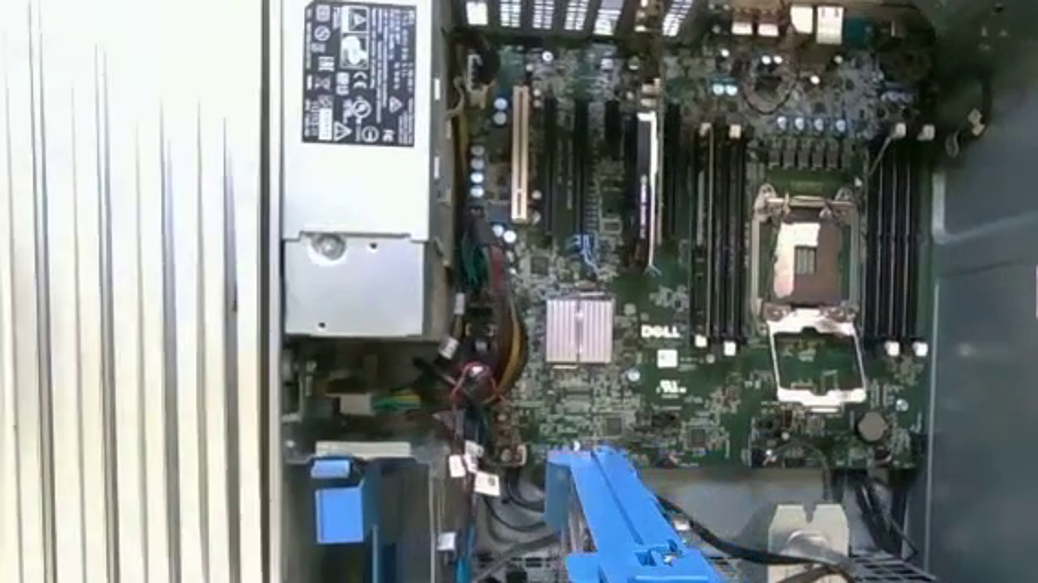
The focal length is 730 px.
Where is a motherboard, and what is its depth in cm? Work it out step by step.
Location: (721, 316)
Endpoints: (688, 50), (707, 464)
Apparent span = √((707 − 688)² + (464 − 50)²) = 414 px
Actual span ≈ 28.2 cm
Distance from the camera = focal length × actual span ÷ apparent span = 730 × 28.2 ÷ 414 = 49.7 cm
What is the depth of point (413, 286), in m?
0.335
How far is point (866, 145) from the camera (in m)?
0.502
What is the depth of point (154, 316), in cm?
49.2
